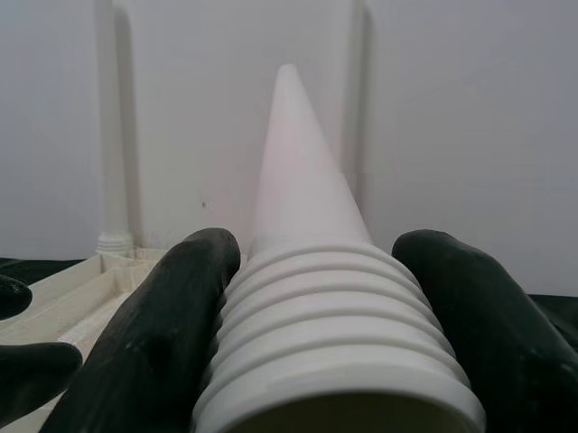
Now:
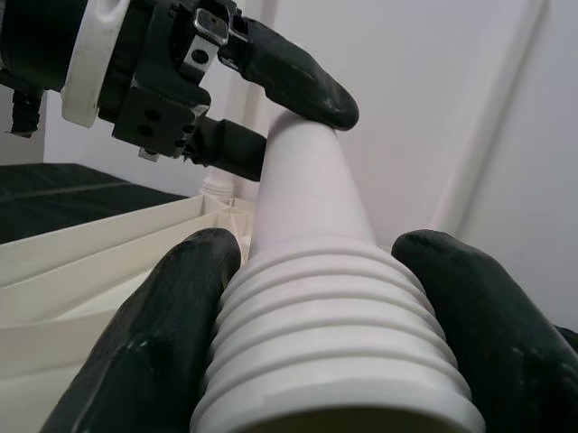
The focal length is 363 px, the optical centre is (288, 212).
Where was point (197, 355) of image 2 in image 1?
on the gripper
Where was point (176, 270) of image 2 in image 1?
on the gripper
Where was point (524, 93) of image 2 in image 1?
[353, 96]
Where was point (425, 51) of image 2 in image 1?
[264, 73]
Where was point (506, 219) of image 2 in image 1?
[368, 206]
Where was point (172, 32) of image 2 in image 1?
out of view
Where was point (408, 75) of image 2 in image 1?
[255, 96]
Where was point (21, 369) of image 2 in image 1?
out of view
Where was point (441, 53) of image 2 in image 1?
[277, 72]
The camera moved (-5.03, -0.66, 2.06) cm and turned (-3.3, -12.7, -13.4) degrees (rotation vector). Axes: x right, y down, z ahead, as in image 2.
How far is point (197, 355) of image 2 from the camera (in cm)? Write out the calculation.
Match in image 1: it moves with the camera, so can't triangulate
Depth by eye ≈ 6.1 cm
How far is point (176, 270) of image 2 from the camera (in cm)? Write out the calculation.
Match in image 1: it moves with the camera, so can't triangulate
Depth by eye ≈ 6.8 cm
